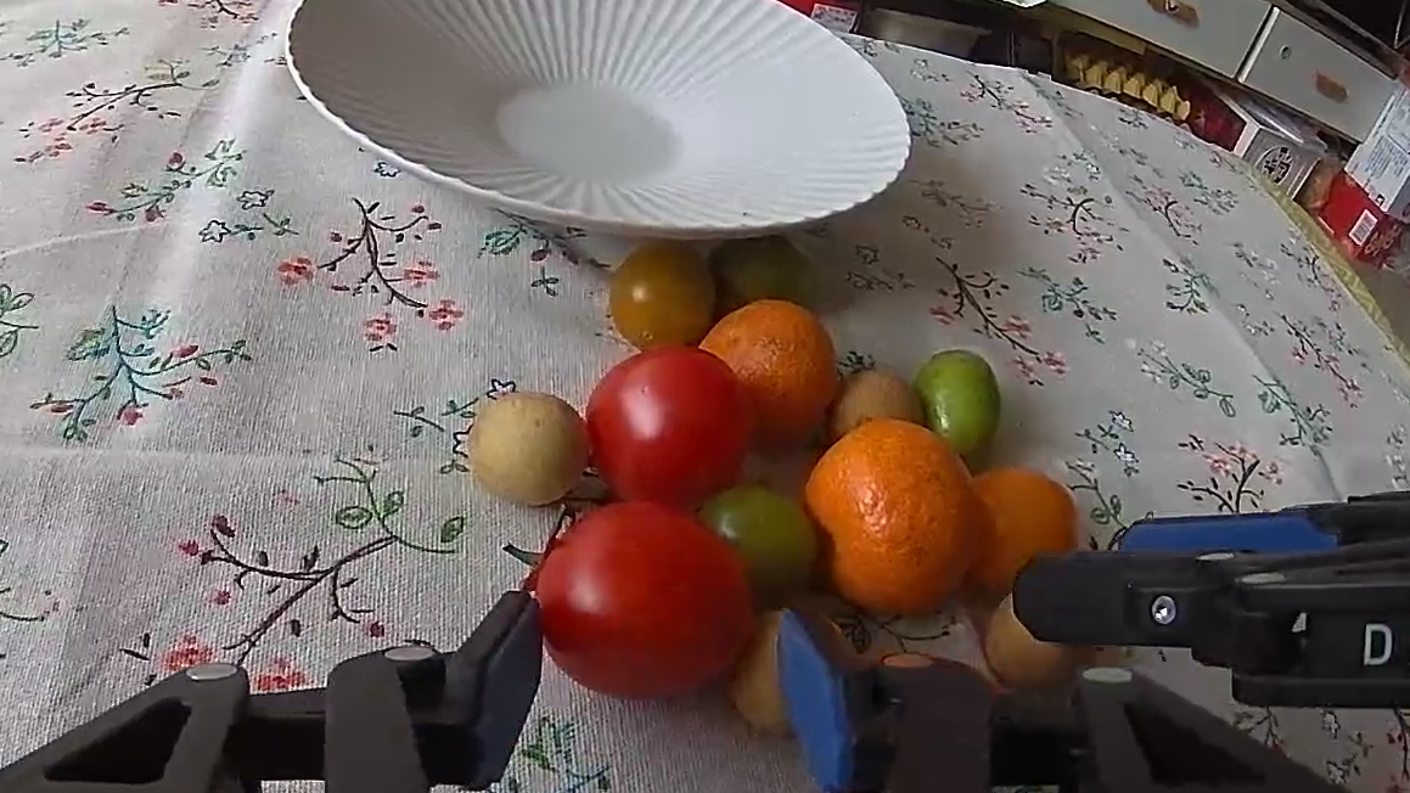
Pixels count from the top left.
Quick one: is the small tan fruit seen at 526,440 under 45mm wide? -> yes
If I drew a straight line from the red tomato seen at 647,606 to the white ribbed plate seen at 546,79, how long would it be? (Unit: mm) A rough figure will do. Tell me briefly. -> roughly 235mm
